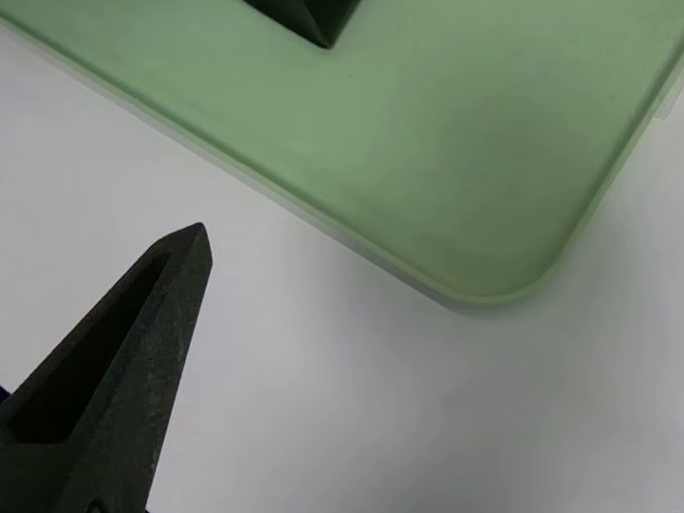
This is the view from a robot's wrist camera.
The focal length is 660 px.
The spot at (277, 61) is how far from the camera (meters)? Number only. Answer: 0.315
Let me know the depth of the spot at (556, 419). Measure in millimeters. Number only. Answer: 244
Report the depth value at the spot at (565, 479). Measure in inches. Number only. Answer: 9.4
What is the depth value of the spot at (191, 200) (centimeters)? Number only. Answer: 31.1
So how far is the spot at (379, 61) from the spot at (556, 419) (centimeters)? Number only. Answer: 17.4
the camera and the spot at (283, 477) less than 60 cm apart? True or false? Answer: True
